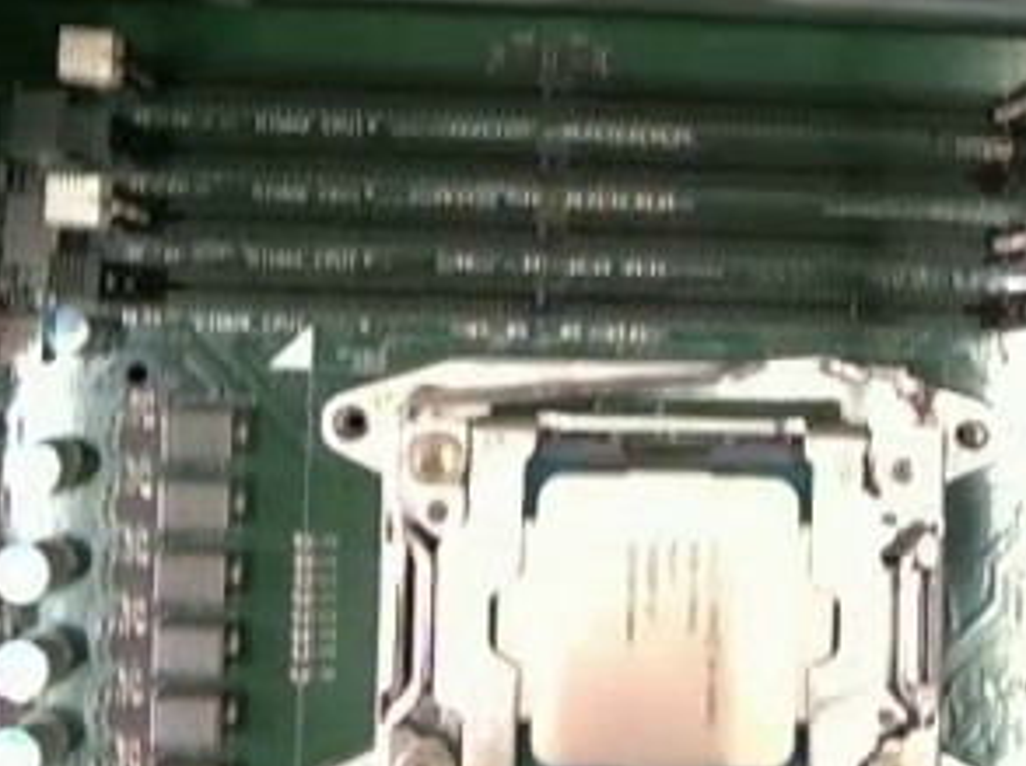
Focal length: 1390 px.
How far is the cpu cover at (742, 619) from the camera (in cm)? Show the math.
Actual size ≈ 8.4 cm
Edges: (376, 619), (943, 619)
Apparent size = 943 − 376 = 567 px
Depth = focal length × actual size ÷ apparent size = 1390 × 8.4 ÷ 567 = 20.6 cm
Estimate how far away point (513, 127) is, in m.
0.211
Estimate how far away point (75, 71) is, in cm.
18.9
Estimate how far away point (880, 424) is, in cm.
21.0
